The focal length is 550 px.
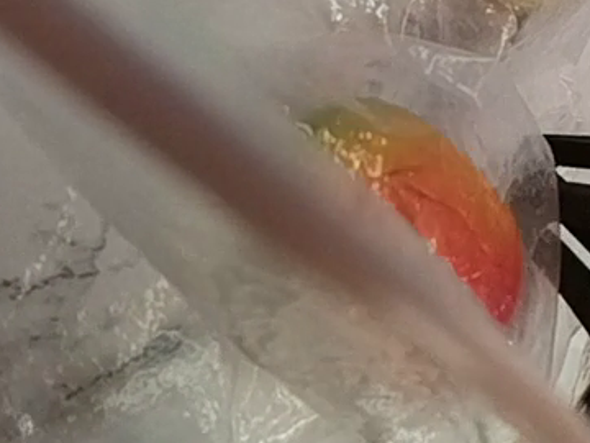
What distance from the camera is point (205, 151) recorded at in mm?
120

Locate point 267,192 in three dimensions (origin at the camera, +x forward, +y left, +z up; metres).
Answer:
(0.123, 0.006, 0.006)

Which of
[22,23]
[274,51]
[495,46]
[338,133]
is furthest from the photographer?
[495,46]

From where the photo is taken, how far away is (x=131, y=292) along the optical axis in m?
0.111

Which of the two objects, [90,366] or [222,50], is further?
[222,50]

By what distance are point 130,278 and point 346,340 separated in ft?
0.175

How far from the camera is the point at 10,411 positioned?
0.301 ft

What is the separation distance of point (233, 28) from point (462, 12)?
128 millimetres

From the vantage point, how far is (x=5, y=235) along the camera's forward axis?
0.300 ft

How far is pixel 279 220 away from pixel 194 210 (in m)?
0.019

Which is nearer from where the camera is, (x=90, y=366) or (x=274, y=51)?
(x=90, y=366)

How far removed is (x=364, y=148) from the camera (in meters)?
0.110

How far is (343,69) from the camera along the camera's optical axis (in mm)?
158

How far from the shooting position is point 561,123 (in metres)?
0.317

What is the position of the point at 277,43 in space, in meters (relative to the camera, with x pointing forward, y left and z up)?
(0.138, 0.004, 0.046)

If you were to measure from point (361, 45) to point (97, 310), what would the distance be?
4.36 inches

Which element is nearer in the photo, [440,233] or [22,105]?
[22,105]

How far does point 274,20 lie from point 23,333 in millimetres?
96

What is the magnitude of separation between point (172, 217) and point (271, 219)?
22mm

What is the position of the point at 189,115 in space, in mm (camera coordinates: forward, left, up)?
(119, 23, 23)

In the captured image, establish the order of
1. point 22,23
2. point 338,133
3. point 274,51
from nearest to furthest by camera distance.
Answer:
point 22,23, point 338,133, point 274,51

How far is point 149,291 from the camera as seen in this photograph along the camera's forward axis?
11.5 centimetres

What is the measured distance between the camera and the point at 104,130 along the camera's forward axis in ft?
0.344
